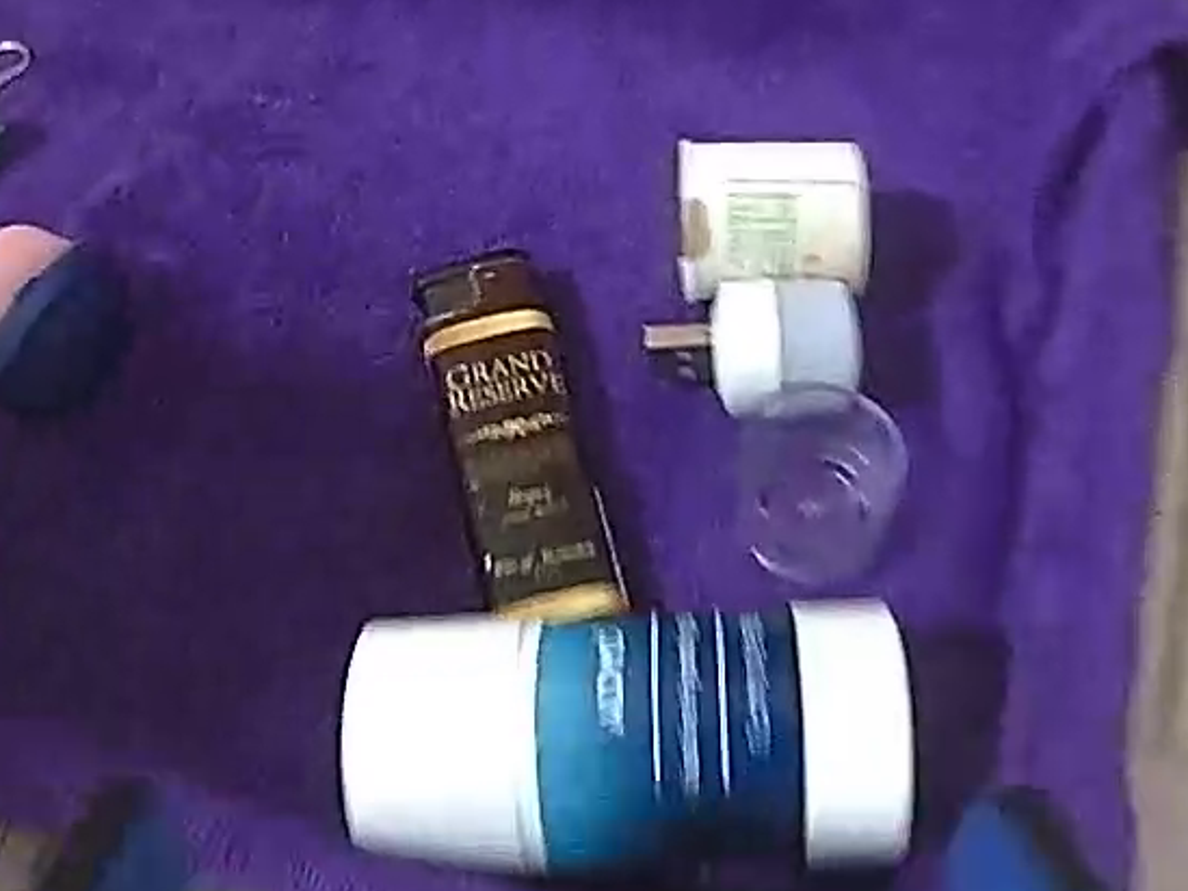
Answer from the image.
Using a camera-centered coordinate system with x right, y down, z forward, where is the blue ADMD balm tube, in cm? 0.2, 3.7, 16.9
